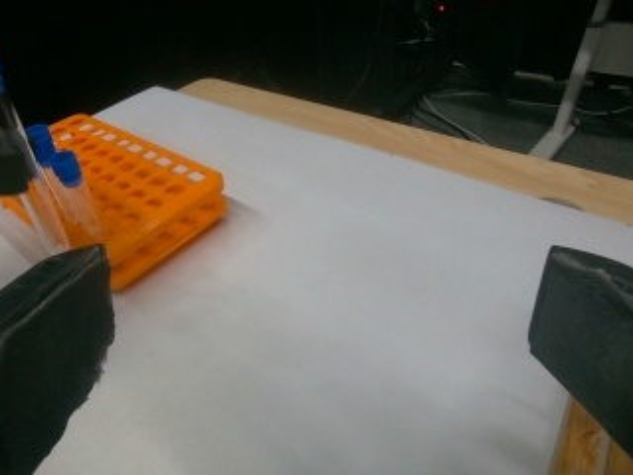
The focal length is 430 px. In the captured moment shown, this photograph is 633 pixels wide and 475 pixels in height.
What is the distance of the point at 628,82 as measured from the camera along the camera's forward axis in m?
1.751

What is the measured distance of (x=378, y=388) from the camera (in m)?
0.251

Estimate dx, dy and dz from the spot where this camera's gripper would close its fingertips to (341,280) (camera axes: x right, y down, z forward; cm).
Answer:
(1.9, 2.2, 20.3)

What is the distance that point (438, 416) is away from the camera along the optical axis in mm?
238

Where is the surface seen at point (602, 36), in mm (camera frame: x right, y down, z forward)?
(851, -602, 1368)

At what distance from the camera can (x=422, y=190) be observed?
391mm

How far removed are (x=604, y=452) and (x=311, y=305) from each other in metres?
0.170

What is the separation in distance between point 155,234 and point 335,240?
0.140 metres

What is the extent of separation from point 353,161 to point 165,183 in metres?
0.187

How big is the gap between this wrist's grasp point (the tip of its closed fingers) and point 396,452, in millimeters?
157

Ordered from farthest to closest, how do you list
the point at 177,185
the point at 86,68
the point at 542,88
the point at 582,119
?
1. the point at 542,88
2. the point at 582,119
3. the point at 86,68
4. the point at 177,185

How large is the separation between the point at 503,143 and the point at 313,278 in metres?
1.512

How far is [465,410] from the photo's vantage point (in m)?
0.240

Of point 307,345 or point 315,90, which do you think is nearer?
point 307,345

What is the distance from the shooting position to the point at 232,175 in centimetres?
42.8

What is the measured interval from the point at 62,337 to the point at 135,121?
53.6cm

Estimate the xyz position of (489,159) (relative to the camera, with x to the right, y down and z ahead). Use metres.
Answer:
(0.176, -0.080, 0.458)

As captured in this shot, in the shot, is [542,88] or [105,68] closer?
[105,68]

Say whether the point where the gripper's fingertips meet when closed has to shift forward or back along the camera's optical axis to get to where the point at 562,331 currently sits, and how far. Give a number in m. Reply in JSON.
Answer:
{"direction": "back", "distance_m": 0.030}

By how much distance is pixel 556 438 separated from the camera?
0.747ft

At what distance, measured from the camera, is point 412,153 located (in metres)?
0.478

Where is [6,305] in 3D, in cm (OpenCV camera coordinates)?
(-4.7, 1.0, 6.0)

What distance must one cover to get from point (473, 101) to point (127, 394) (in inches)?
75.12

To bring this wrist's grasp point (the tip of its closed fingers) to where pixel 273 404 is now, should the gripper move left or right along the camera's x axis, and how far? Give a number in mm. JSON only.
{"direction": "left", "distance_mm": 23}

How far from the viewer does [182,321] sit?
0.958 feet

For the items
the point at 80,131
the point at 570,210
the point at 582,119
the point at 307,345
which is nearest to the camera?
the point at 307,345

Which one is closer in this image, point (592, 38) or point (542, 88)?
point (592, 38)
